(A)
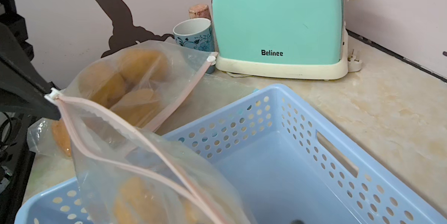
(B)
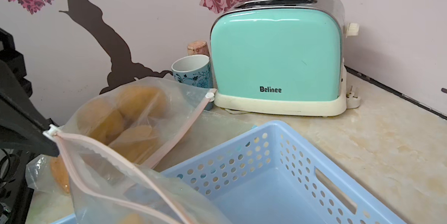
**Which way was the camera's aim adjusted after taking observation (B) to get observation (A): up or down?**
down

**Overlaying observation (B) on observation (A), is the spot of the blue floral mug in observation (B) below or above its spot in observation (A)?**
below

